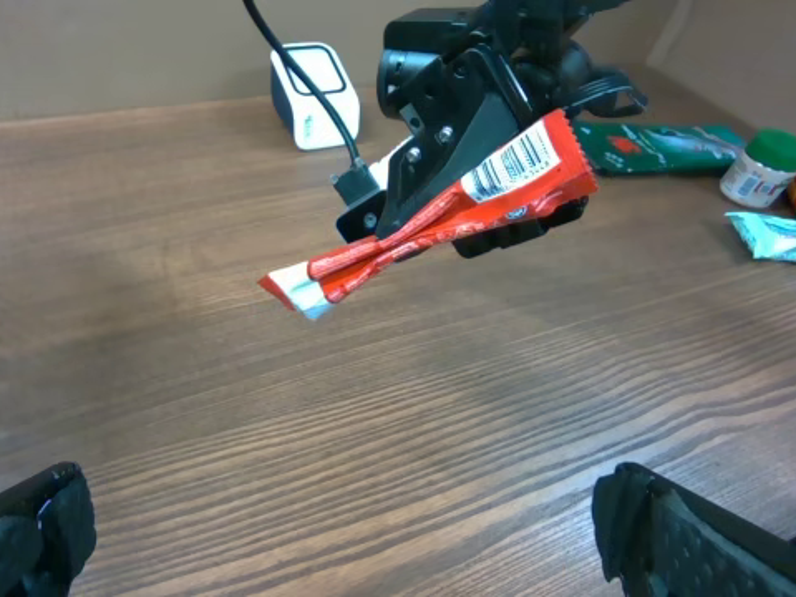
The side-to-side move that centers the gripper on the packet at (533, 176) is 6.5 cm right.
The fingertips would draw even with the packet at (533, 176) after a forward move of 11.8 cm.
